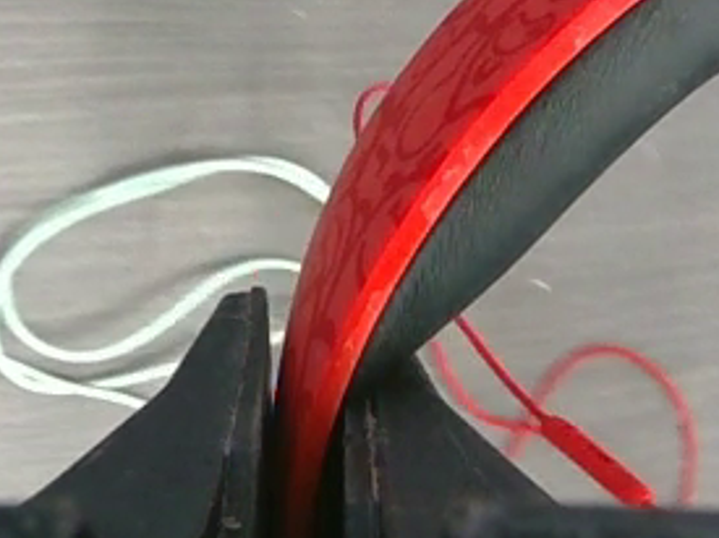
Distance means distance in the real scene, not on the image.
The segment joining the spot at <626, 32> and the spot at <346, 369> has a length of 3.8 cm.
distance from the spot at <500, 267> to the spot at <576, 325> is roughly 48.0 cm
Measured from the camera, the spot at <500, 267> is 10.8 cm away.
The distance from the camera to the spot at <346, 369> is 10.2 cm.
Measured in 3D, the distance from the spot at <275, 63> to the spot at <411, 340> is 38.0 cm.
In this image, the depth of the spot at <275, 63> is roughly 47.2 cm.
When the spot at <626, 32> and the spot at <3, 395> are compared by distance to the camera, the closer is the spot at <626, 32>.
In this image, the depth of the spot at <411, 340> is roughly 10.6 cm.
